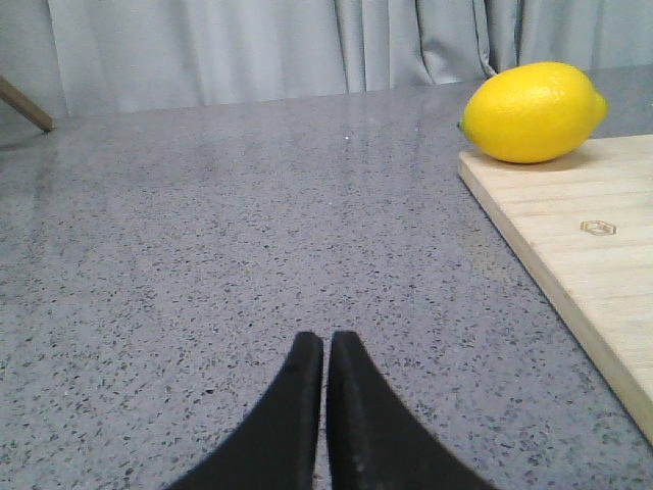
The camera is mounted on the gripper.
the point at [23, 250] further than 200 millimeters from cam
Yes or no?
yes

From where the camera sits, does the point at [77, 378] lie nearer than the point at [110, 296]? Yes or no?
yes

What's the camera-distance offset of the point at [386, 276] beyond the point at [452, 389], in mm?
The point at [386, 276] sits 76 millimeters further back.

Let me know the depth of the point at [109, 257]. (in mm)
Maybe 326 millimeters.

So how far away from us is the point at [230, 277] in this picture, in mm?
293 millimeters.

